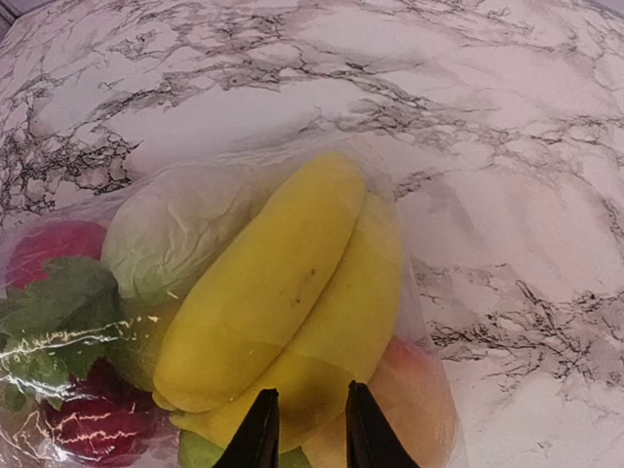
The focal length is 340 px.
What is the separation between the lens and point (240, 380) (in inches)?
3.98

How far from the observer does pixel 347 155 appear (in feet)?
0.714

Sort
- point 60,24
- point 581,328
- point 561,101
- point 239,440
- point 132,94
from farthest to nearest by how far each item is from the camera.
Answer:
point 60,24
point 132,94
point 561,101
point 581,328
point 239,440

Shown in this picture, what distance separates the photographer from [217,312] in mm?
104

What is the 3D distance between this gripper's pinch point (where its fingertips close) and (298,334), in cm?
2.4

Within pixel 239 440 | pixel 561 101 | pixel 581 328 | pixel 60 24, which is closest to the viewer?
pixel 239 440

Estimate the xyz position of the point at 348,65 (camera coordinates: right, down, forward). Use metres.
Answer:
(0.034, -0.127, 0.236)

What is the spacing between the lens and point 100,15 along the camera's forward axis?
31.8 cm

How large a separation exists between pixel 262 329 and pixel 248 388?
0.83 inches

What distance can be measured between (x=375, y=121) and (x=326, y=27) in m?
0.105

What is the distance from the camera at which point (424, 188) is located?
205 millimetres

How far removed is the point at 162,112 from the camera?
0.251 m

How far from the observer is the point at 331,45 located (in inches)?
9.58

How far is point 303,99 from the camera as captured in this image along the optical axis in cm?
23.3

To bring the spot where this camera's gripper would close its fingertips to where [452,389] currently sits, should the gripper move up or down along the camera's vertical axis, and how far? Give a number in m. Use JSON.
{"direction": "down", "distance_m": 0.044}

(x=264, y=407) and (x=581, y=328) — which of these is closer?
(x=264, y=407)

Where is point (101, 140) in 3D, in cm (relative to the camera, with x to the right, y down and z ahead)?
(-18.2, -8.1, 25.6)

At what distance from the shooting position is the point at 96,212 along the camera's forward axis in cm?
23.8

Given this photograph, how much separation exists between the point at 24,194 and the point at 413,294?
14.51 inches

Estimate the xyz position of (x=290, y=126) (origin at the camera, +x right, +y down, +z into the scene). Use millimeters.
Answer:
(-10, -74, 229)

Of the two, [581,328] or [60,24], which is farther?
[60,24]

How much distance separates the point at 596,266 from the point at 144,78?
1.319ft

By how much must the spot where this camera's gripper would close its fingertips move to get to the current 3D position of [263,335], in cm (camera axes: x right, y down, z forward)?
(-1.6, -1.7, 1.1)

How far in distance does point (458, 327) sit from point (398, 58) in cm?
19.9

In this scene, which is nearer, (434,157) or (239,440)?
(239,440)

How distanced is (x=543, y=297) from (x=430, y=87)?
0.551 ft

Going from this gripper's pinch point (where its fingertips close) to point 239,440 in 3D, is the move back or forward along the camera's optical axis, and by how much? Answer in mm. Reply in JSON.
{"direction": "back", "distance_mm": 29}
